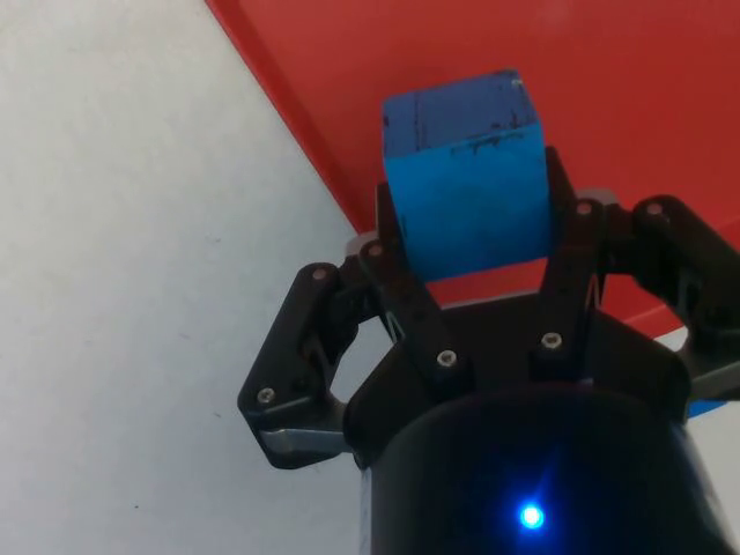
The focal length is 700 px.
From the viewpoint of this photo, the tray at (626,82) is 358 millimetres away.
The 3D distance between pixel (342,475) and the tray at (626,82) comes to 328 millimetres.
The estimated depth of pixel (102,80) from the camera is 347 millimetres.
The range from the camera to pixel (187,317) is 430 millimetres.
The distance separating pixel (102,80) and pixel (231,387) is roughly 208 millimetres.
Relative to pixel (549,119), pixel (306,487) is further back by 157 millimetres.
